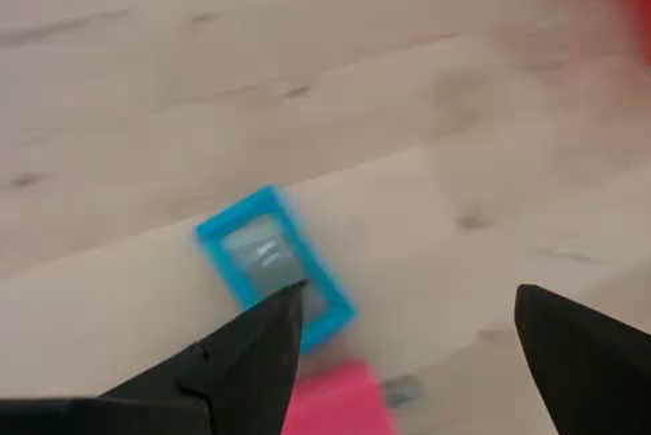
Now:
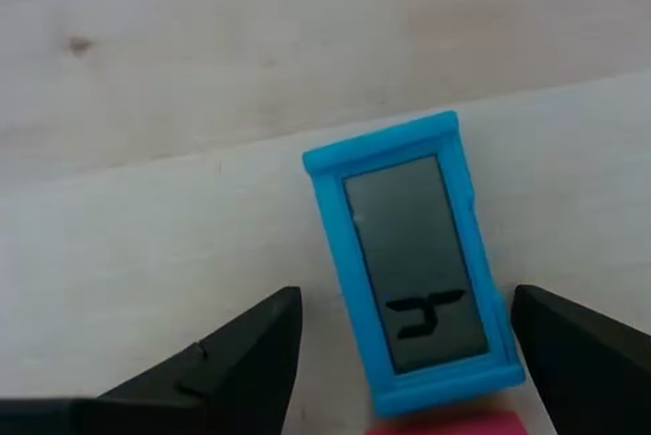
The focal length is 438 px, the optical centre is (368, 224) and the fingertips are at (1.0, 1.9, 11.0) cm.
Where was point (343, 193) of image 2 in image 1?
[222, 247]
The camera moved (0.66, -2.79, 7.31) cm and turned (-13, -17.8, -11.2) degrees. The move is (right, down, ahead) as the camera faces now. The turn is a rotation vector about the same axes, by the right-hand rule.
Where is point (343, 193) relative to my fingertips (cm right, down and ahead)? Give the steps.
Match in image 1: (222, 247)
Lens distortion: small
Without the rotation = (222, 247) rotated by (13, 17.8, 11.2) degrees = (370, 133)
Disparity in y = 133 - 193 = -60 px
Pixels from centre = 133 - 224 = -91 px
Depth = (focal length · move down - pixels from centre · move ahead) / disparity = (438 · (-2.79) - (-91) · 7.31) / (-60) = (-1222.02 - (-665.21)) / (-60) = -556.81 / (-60) = 9.3 cm
Right of the camera = (x - centre x) · depth / focal length = (343 - 368) · 9.3 / 438 = -0.5 cm
Down from the camera = (y - centre y) · depth / focal length = (193 - 224) · 9.3 / 438 = -0.7 cm
Offset = (right, down, depth) - fingertips = (-0.5, -0.7, 9.3) - (1.0, 1.9, 11.0) = (-1.5, -2.6, -1.7) cm
Between the fingers? no
